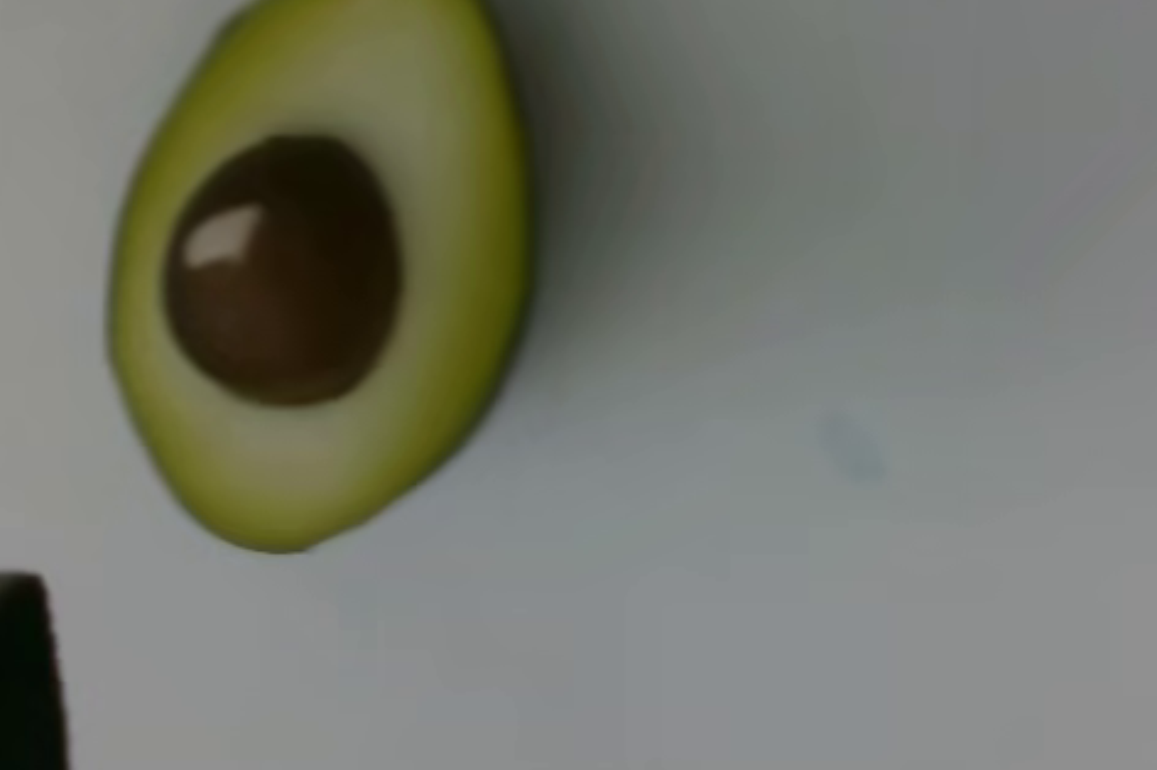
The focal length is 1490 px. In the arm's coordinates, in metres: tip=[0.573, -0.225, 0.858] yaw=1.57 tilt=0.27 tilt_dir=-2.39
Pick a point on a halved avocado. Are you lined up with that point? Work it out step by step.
Halved avocado: at (319, 275)
Where the gripper would land: (714, 290)
Offset right in the image ~ -0.051 m
Offset up in the image ~ 0.010 m
Image right, in the arm's axes = (cos(yaw), sin(yaw)) = (cos(1.57), sin(1.57)) = (0.001, 1.000)
Image up, in the arm's axes = (-sin(yaw), cos(yaw)) = (-1.000, 0.001)
Move = offset right * image right + offset up * image up = -0.051 * (0.001, 1.000) + 0.010 * (-1.000, 0.001) = (-0.010, -0.051) m
New position = tip + move = (0.573, -0.225) + (-0.010, -0.051) = (0.563, -0.276) m
Distance to move = sqrt((-0.010)**2 + (-0.051)**2) = 0.052 m
Lined up (within 0.02 m)? 0.052 >= 0.02, so no
